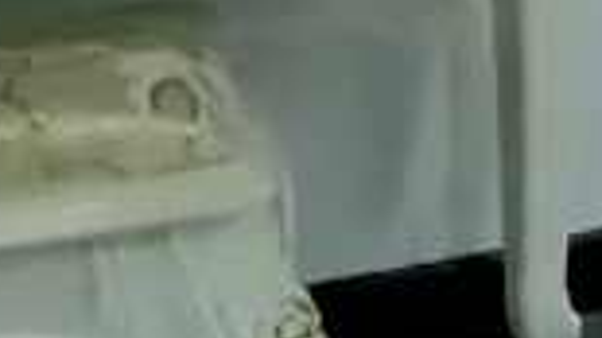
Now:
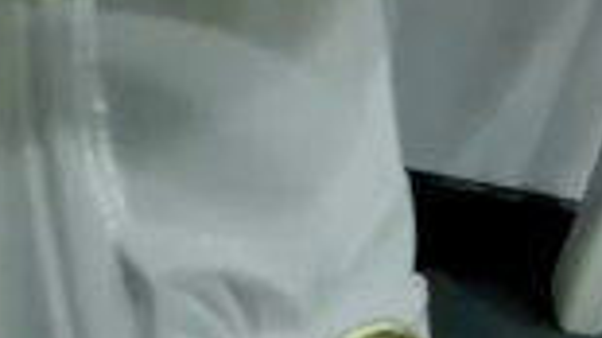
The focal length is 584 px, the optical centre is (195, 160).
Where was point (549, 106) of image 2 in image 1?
[446, 181]
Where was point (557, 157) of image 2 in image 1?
[469, 219]
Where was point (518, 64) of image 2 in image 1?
[404, 157]
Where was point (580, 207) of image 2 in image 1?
[504, 254]
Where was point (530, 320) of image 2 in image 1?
out of view
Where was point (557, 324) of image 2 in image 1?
out of view
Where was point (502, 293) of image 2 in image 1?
out of view
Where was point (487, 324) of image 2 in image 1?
out of view
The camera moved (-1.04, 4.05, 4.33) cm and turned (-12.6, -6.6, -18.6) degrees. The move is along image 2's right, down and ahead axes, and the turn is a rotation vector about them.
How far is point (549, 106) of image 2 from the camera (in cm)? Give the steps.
Match in image 1: (446, 181)
Lens distortion: too large to triangulate
Estimated depth ~ 47.7 cm
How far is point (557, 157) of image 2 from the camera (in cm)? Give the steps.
Match in image 1: (469, 219)
Lens distortion: too large to triangulate
Estimated depth ~ 49.9 cm
